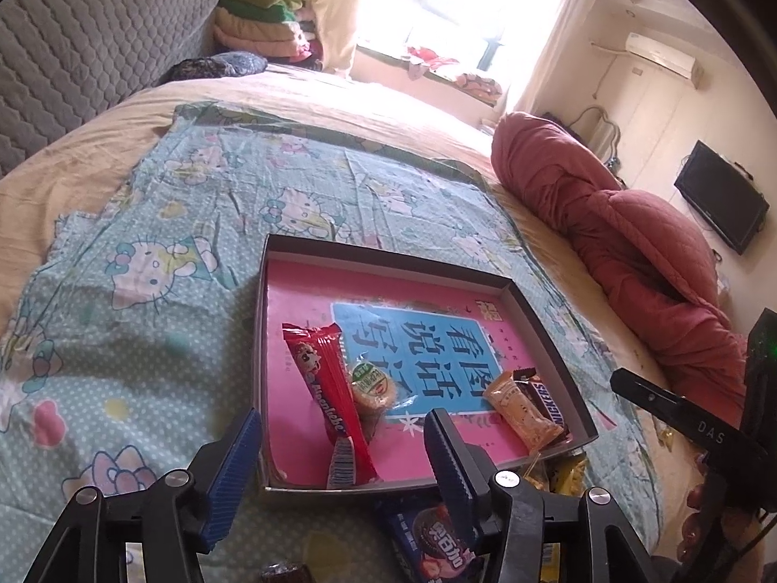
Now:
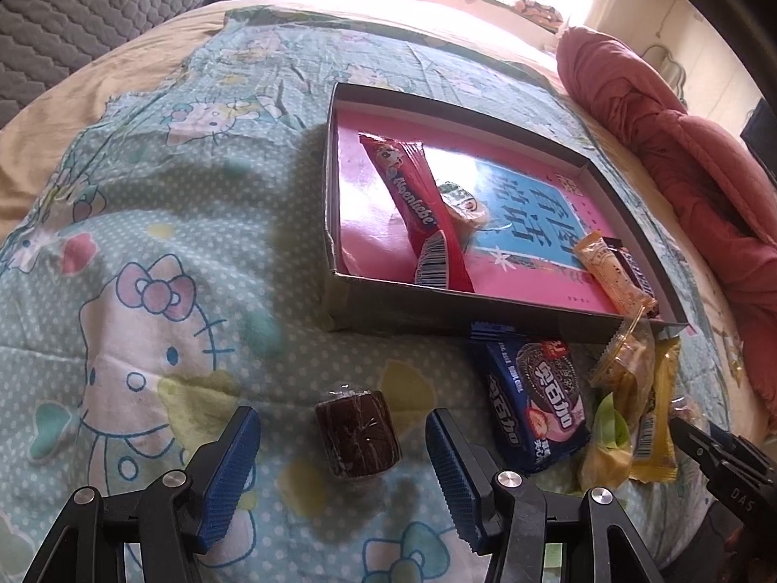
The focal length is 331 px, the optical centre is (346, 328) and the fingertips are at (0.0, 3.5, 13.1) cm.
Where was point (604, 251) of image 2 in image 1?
[513, 392]
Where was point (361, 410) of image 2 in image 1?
[292, 582]
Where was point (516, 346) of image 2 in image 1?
[413, 513]
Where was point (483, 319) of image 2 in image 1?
[385, 499]
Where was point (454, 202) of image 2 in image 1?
[366, 389]
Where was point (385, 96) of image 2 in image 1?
[313, 246]
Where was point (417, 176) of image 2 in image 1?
[331, 382]
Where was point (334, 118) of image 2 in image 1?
[265, 277]
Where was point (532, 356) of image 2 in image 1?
[427, 520]
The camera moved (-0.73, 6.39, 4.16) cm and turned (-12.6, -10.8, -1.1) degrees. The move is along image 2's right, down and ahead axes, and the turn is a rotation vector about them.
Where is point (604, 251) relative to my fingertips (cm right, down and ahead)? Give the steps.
Match in image 1: (513, 392)
Lens distortion: too large to triangulate
Depth ≈ 19.4 cm
Right of the camera ≈ 20.1 cm
Down from the camera ≈ -6.0 cm
From the fingertips = (right, down, depth) - fingertips = (20.1, -6.0, 19.4) - (0.0, 3.5, 13.1) = (20.1, -9.5, 6.3) cm
Between the fingers? no
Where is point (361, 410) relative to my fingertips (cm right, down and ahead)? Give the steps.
Match in image 1: (292, 582)
Lens distortion: too large to triangulate
Depth ≈ 10.9 cm
Right of the camera = (x - centre x) * depth / focal length = (361 - 346) * 10.9 / 331 = 0.5 cm
Down from the camera = (y - centre y) * depth / focal length = (410 - 328) * 10.9 / 331 = 2.7 cm
From the fingertips = (right, down, depth) - fingertips = (0.5, 2.7, 10.9) - (0.0, 3.5, 13.1) = (0.5, -0.8, -2.2) cm
Between the fingers? maybe
